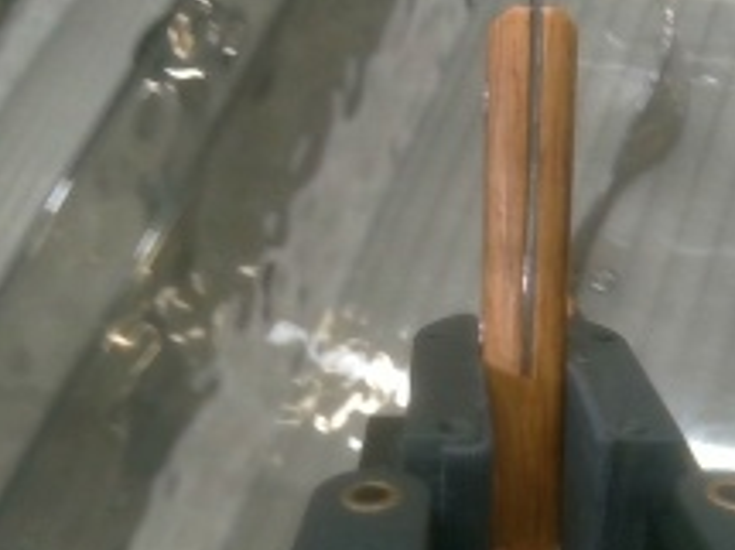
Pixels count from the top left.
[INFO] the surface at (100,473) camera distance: 6 inches
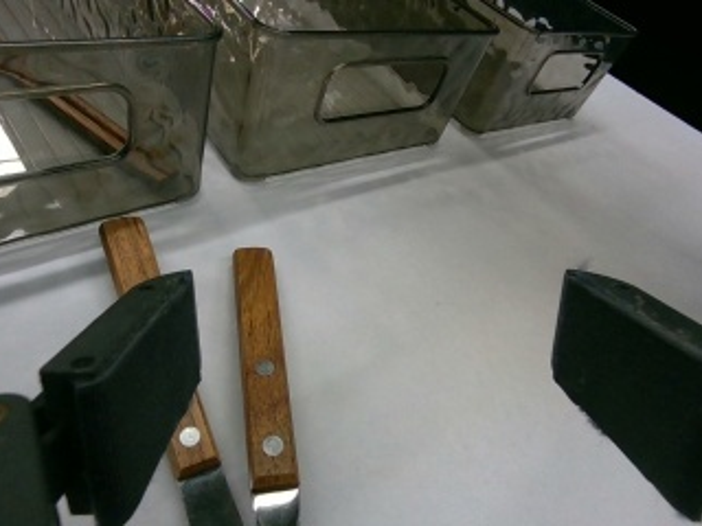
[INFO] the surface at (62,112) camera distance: 9 inches
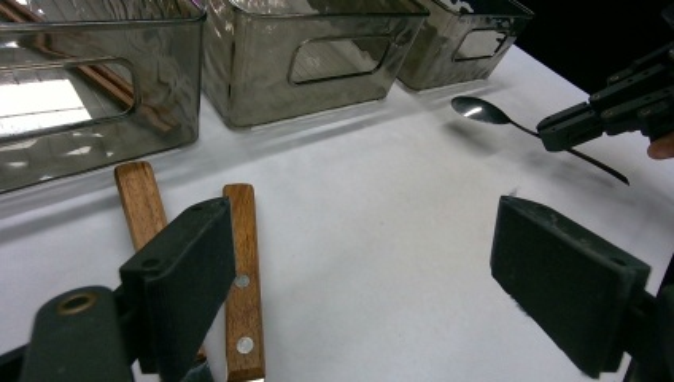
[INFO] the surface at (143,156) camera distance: 7 inches
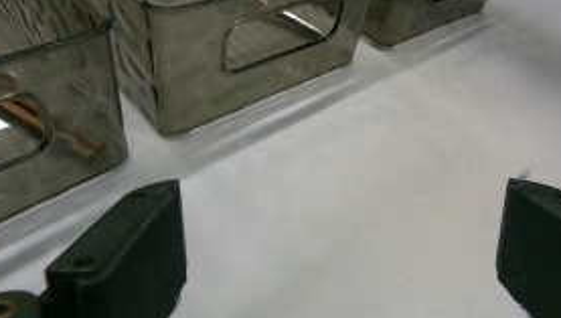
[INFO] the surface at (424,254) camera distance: 8 inches
